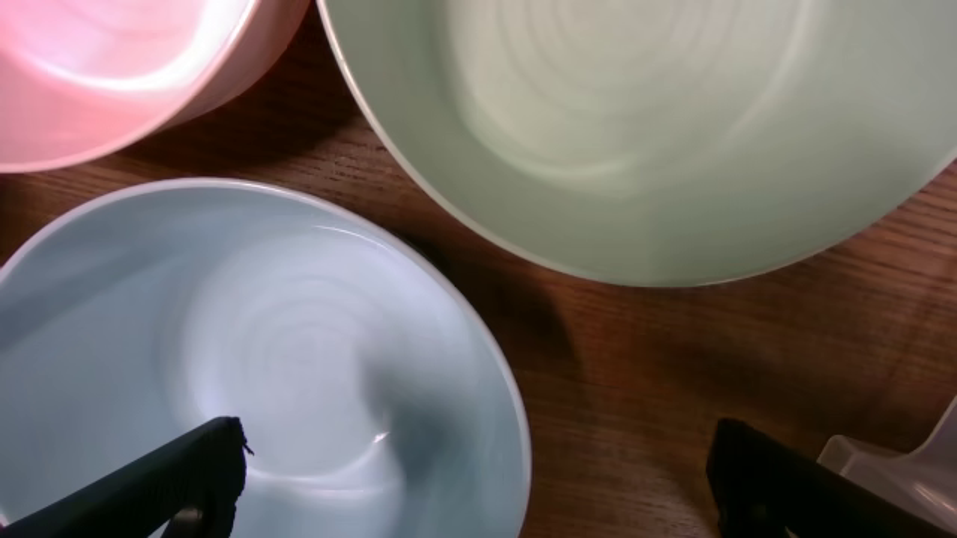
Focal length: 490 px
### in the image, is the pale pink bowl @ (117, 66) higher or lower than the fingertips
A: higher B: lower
A: higher

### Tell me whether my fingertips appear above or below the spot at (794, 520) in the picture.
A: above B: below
A: above

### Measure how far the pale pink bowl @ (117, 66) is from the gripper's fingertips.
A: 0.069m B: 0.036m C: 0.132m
C: 0.132m

